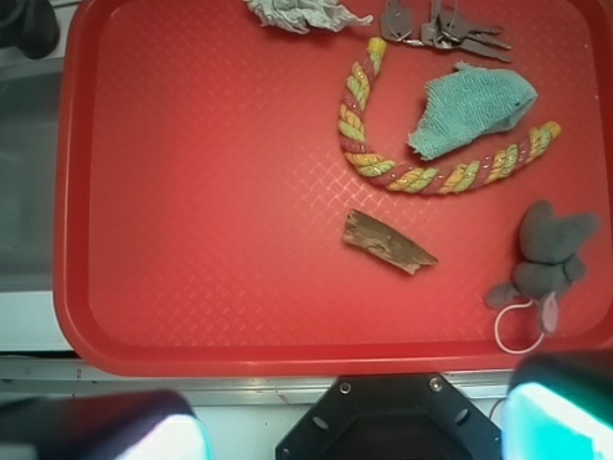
- What's the grasp width for the wood chip? Roughly is fine.
- 2 cm
- Calculate the distance from the wood chip located at x=390, y=242 to the blue cloth located at x=469, y=110.
(a) 22 cm
(b) 10 cm
- b
- For my lab report, what is the width of the blue cloth?
(a) 2 cm
(b) 5 cm
(c) 9 cm
- b
- How much length does the wood chip have?
(a) 13 cm
(b) 6 cm
- b
- Depth of the red tray from the viewer?
(a) 29 cm
(b) 15 cm
- a
- how far is the red tray located at x=207, y=213 from the grey plush toy located at x=546, y=253 in real life
(a) 11 cm
(b) 23 cm
(c) 16 cm
- b
